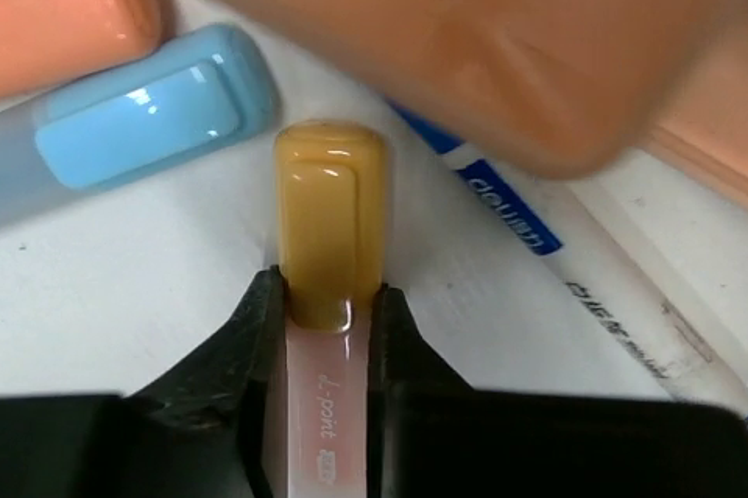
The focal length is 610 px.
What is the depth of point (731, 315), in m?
0.153
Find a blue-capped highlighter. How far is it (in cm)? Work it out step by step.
Location: (147, 115)
Opposite edges: (37, 99), (75, 197)
Span in the image = sqrt((75 - 37)**2 + (197 - 99)**2) = 105 px
Physical span ~ 2.1 cm
Depth = focal length * physical span / span in the image = 610 * 2.1 / 105 = 12.2 cm
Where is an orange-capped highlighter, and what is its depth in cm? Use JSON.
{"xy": [59, 10], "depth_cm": 10.9}
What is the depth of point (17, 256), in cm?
15.2
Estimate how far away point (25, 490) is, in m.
0.037
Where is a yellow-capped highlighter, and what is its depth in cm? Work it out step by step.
Location: (331, 162)
Opposite edges: (281, 226), (385, 226)
Span in the image = 385 - 281 = 104 px
Physical span ~ 2.2 cm
Depth = focal length * physical span / span in the image = 610 * 2.2 / 104 = 12.9 cm
